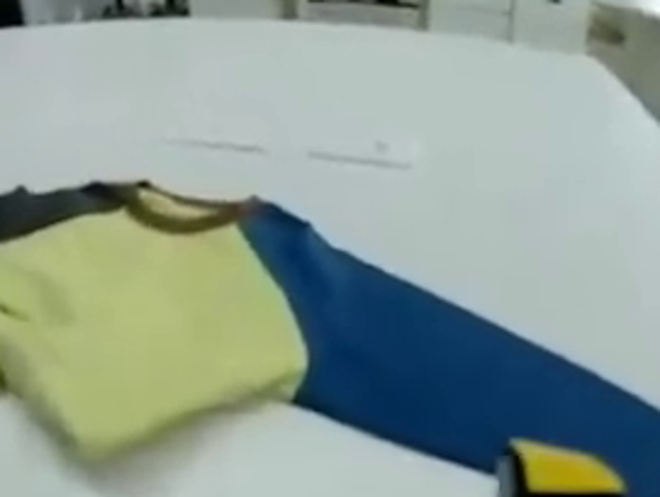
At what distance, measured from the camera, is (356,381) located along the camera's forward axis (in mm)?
325

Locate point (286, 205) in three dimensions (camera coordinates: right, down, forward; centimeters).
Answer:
(-4.1, -4.0, 47.7)

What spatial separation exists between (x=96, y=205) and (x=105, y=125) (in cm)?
20.1

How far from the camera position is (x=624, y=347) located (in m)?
0.352

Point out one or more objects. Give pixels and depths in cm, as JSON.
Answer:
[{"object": "thin white sheet", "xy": [347, 154], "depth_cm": 55.5}, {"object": "white table", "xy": [434, 215], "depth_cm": 47.4}, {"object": "blue sleeve", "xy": [454, 371], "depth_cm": 33.5}]

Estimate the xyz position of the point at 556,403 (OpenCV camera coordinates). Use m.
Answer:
(0.158, 0.105, 0.314)

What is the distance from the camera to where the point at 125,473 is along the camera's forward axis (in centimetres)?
26.1

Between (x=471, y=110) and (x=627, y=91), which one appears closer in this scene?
(x=471, y=110)

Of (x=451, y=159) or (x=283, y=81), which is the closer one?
(x=451, y=159)

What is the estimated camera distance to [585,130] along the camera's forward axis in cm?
63.5

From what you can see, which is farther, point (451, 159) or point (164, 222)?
point (451, 159)

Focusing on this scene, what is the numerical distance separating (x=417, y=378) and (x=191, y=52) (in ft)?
2.359

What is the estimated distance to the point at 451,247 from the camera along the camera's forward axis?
439 mm

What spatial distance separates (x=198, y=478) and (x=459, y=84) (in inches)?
26.04

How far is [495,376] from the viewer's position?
33.3 centimetres

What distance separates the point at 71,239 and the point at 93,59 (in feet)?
1.873

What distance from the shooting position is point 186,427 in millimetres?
292

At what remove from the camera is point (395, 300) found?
384 mm
